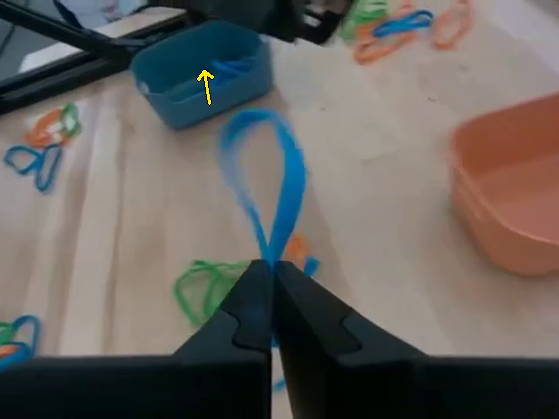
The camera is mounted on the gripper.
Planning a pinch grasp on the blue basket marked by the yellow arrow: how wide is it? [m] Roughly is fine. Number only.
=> 0.14
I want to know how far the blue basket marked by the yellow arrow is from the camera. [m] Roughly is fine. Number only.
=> 0.47
